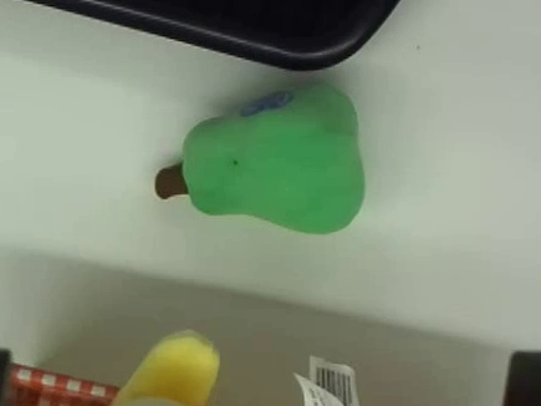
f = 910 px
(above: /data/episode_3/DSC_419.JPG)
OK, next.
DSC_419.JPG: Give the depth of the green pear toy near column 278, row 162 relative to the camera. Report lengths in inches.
Somewhere near 16.0 inches.
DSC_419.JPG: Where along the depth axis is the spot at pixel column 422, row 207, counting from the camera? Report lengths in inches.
Approximately 17.8 inches.
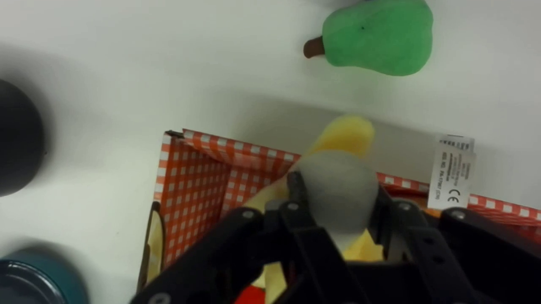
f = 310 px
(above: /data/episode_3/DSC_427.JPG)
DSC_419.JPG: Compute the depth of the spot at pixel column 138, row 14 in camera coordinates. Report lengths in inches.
Estimated at 16.9 inches.
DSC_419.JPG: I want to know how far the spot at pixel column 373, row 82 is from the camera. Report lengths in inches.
That's 17.8 inches.
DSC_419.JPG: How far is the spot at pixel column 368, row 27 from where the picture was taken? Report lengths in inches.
The spot at pixel column 368, row 27 sits about 17.1 inches away.
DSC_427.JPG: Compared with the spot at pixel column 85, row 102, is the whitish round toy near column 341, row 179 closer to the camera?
Yes.
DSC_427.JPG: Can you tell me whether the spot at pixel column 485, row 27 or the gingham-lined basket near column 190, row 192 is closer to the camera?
The gingham-lined basket near column 190, row 192 sits closer.
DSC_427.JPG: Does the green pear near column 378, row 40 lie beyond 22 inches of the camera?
No.
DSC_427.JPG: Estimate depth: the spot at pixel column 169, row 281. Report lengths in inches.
It's about 3.4 inches away.
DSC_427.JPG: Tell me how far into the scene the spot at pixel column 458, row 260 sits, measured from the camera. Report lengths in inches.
Its depth is about 4.6 inches.
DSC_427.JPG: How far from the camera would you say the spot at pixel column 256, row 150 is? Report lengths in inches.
That's 7.5 inches.
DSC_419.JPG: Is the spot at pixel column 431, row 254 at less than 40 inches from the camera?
Yes.
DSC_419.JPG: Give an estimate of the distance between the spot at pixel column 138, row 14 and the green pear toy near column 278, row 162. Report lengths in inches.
Around 3.9 inches, point to point.
